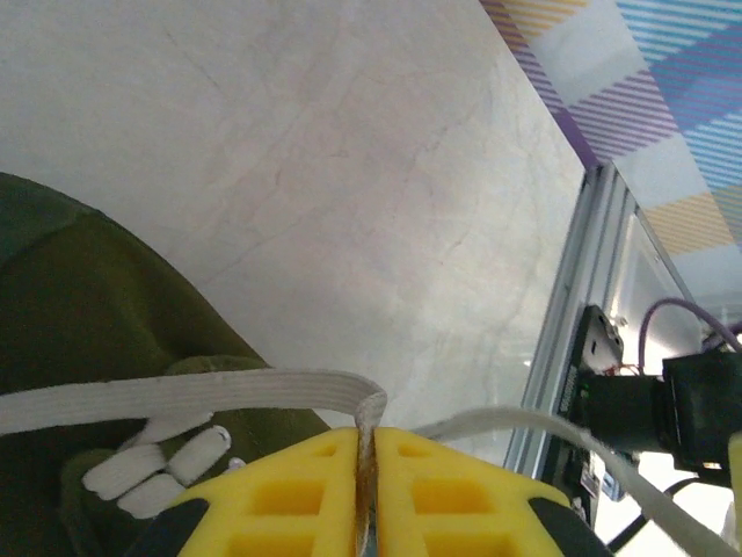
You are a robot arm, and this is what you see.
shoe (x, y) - (94,326)
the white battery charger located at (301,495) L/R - Not in frame
